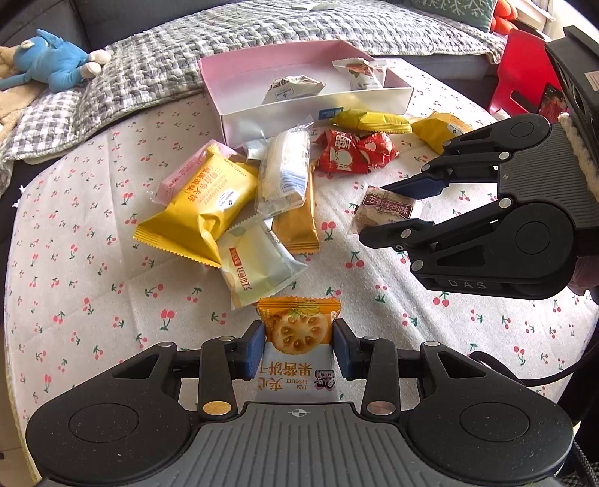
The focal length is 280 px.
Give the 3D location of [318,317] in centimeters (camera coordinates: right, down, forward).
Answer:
(1.0, 3.2, 15.0)

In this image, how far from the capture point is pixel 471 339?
18.3 cm

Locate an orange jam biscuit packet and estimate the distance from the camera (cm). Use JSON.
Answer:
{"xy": [296, 337], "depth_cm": 14.5}

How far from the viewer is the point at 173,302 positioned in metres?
0.208

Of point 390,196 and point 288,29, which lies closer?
point 390,196

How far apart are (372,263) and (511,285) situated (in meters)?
0.127

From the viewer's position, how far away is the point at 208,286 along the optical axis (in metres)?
0.215

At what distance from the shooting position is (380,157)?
0.239 meters

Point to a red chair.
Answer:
(520, 71)

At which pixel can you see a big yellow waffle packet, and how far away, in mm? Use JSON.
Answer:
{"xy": [204, 210], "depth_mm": 196}

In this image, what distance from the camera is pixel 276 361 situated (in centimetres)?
14.0

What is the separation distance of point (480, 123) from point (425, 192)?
0.309 metres

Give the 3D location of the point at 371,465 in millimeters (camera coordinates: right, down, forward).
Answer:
(14, 40, 42)

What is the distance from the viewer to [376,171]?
26.8 cm

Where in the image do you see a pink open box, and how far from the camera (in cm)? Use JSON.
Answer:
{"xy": [262, 67], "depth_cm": 38.0}

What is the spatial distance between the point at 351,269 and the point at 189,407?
0.160 metres

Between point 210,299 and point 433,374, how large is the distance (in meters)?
0.176

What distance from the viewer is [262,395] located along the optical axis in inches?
5.14

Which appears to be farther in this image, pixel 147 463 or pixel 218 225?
pixel 218 225

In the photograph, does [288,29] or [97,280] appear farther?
[288,29]

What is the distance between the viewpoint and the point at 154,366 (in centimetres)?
8.3
